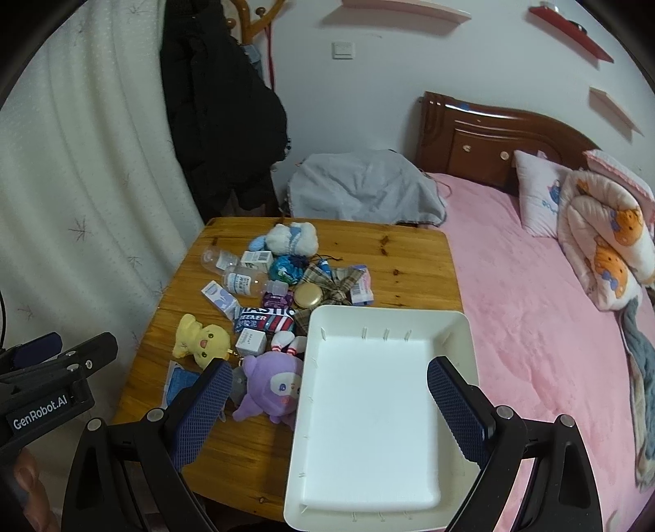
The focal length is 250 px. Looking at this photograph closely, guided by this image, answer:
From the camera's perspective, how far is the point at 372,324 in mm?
391

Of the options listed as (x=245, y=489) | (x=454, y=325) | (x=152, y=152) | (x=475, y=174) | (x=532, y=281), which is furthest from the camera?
(x=475, y=174)

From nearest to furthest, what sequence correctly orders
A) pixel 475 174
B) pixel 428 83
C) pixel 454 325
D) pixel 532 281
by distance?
pixel 454 325 → pixel 532 281 → pixel 428 83 → pixel 475 174

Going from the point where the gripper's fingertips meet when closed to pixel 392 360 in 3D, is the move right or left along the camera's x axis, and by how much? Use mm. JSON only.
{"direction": "right", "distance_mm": 97}

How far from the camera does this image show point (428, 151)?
962mm

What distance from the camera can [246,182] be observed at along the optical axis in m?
0.75

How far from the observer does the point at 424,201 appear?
2.657ft

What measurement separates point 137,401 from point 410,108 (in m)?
1.36

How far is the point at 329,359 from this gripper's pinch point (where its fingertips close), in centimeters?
26.9

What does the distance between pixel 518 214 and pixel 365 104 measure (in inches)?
32.96

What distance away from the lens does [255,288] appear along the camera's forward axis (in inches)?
17.87

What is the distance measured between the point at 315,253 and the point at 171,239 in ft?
1.25

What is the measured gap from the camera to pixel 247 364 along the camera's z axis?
0.32 m

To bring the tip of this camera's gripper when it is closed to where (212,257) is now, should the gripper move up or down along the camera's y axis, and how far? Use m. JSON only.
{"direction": "up", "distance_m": 0.101}

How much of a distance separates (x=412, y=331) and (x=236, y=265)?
0.34 m

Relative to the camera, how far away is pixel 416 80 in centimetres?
78.5

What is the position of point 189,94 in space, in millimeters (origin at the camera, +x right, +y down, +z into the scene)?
(-376, -515, 449)

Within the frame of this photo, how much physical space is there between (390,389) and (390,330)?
94 millimetres

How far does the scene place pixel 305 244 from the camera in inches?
20.12

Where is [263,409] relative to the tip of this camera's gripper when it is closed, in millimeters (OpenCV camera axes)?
(-95, 134, 190)

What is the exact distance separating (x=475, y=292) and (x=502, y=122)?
2.709 feet

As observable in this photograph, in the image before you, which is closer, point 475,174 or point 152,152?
point 152,152

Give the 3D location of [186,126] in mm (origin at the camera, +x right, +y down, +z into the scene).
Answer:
(-388, -433, 498)

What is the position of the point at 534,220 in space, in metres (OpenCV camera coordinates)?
(0.866, -0.284, 0.793)

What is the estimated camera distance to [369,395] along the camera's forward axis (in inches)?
13.74

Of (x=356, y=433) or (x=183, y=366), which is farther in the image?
(x=183, y=366)

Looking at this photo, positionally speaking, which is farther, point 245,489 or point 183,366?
point 183,366
